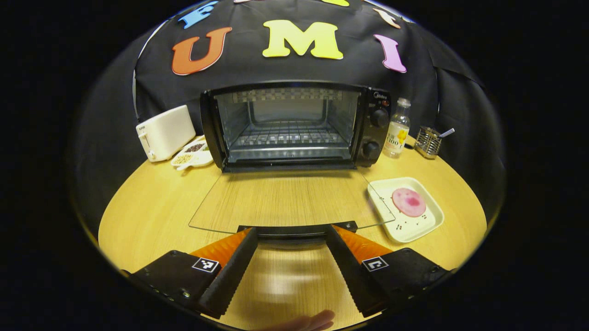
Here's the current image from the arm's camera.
Question: farther from camera: point column 274, row 229 than point column 270, row 121?
Answer: No

Question: What's the distance to point column 239, row 127 from the camera position? Roughly is fine. Tell me briefly.
Answer: Roughly 326 millimeters.

Question: Which is the closer of the two, point column 188, row 147 or point column 384, row 223? Tell me briefly.
Answer: Pretty sure it's point column 384, row 223.

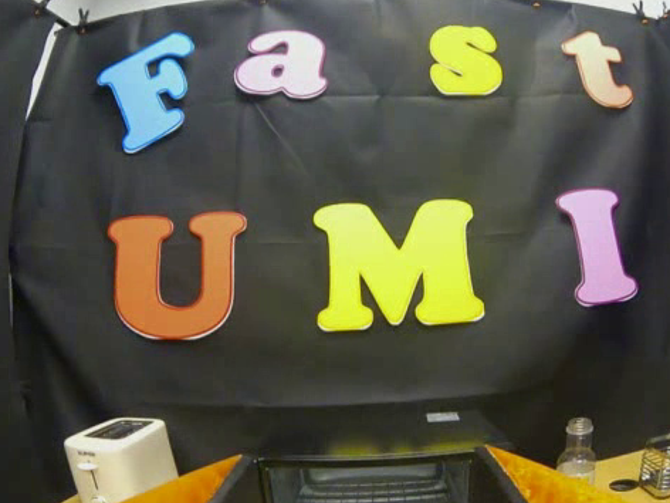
Question: farther from camera: point column 555, row 10 than point column 166, row 311?
Answer: Yes

Question: What's the distance to point column 281, row 317 from the camera position? Roughly is fine. Tell me briefly.
Answer: Roughly 888 millimeters.

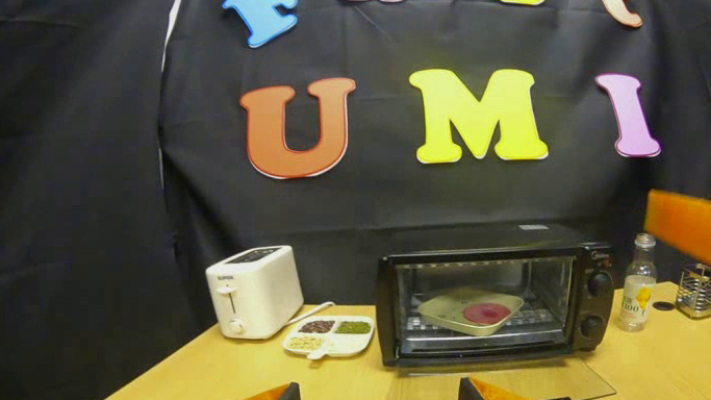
Question: farther from camera: point column 321, row 93 than point column 216, row 301?
Answer: Yes

Question: What's the distance to point column 378, row 377 from the camera position? Roughly is fine. Tell me briefly.
Answer: Roughly 404 millimeters.

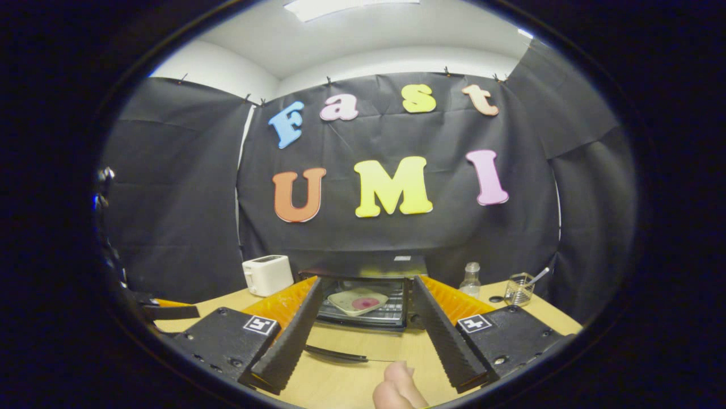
Question: farther from camera: point column 254, row 286 than point column 245, row 126?
Answer: No

Question: What's the distance to point column 225, row 125 from the camera position? Roughly is fine. Tell me briefly.
Answer: Roughly 829 millimeters.

